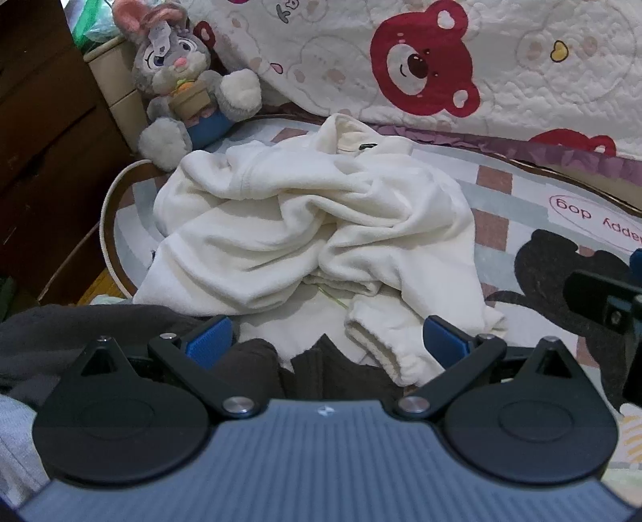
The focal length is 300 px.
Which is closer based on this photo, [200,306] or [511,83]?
[200,306]

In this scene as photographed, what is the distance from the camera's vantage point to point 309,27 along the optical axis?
50.0cm

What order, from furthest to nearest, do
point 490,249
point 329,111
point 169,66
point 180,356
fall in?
point 329,111 > point 169,66 > point 490,249 > point 180,356

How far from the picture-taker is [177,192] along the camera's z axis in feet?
1.19

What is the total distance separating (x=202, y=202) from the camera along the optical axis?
0.35m

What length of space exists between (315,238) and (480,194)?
0.30 m

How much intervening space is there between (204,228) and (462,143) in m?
0.51

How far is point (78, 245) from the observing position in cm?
43.8

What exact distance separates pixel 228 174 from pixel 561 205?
0.55m

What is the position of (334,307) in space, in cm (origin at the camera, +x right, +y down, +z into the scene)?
(1.1, 6.5, 37.3)

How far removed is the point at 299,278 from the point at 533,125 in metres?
0.51

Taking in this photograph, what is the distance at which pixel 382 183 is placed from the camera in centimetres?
33.9

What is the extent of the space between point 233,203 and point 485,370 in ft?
1.09

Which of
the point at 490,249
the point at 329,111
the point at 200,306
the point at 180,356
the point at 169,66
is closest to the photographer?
the point at 180,356

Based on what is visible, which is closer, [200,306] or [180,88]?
[200,306]

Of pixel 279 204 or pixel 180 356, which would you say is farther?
pixel 279 204

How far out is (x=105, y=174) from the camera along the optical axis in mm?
427

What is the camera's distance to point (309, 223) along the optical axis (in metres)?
0.33

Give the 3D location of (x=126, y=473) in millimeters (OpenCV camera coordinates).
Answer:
(-36, 40, 34)

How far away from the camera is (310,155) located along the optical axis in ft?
1.13

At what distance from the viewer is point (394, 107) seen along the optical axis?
1.866 ft

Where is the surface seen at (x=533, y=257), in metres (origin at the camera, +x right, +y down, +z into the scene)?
(0.307, 0.004, 0.367)

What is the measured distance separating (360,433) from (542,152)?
24.52 inches
